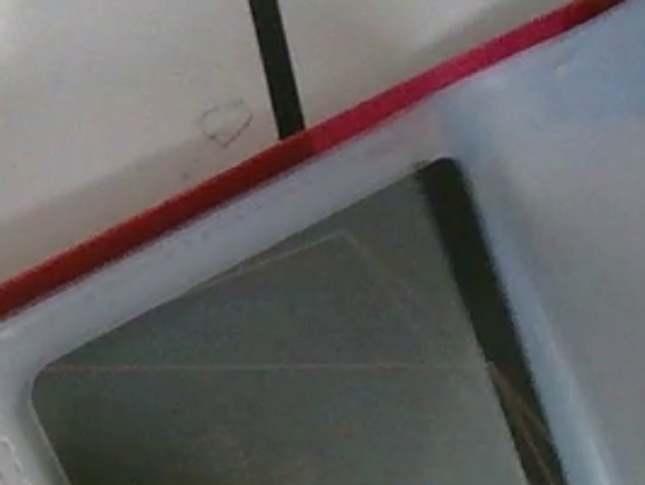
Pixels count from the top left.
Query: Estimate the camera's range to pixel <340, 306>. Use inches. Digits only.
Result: 3.9
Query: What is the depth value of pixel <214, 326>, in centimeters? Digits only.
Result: 9.1
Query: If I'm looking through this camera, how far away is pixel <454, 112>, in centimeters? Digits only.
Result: 11.4
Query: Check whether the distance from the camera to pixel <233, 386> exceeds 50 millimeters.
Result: Yes
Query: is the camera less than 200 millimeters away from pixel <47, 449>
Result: Yes
